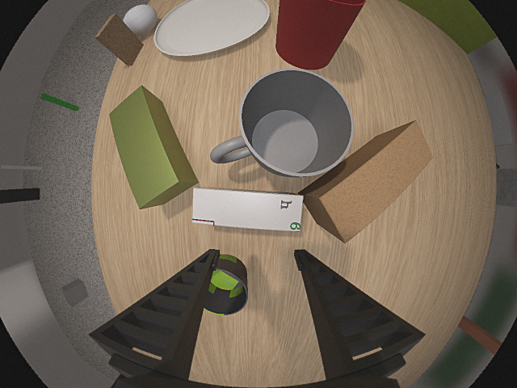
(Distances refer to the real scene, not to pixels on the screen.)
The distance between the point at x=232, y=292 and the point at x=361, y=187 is 7.4 inches.
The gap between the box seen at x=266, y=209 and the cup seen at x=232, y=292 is 1.7 inches.
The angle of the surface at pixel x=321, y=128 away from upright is 5 degrees.
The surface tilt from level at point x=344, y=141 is 89 degrees.
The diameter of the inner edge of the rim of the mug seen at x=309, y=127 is 3.3 inches.
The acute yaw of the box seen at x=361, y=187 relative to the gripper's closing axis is 34 degrees.
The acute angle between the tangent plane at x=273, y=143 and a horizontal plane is 0 degrees.
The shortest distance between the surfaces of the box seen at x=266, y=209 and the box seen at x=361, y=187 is 0.2 inches.
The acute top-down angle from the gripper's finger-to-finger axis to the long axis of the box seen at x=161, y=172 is 61 degrees.
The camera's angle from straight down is 3 degrees.
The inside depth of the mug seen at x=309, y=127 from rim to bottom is 3.0 inches.
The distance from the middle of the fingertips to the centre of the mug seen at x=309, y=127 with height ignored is 3.9 inches.
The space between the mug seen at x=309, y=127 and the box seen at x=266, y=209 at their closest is 0.6 inches.
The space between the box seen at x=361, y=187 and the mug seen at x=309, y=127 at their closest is 0.5 inches.
